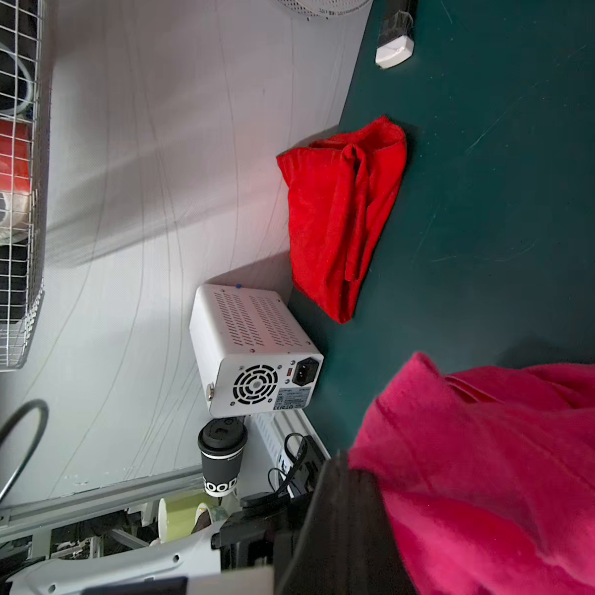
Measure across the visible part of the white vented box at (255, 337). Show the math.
Physical size ≈ 19.5 cm
Edge pixels: (251, 288), (262, 412)
Apparent size = √((262 − 251)² + (412 − 288)²) = 124 px
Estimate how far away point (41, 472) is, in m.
0.55
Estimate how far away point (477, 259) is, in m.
0.31
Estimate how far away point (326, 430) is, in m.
0.46
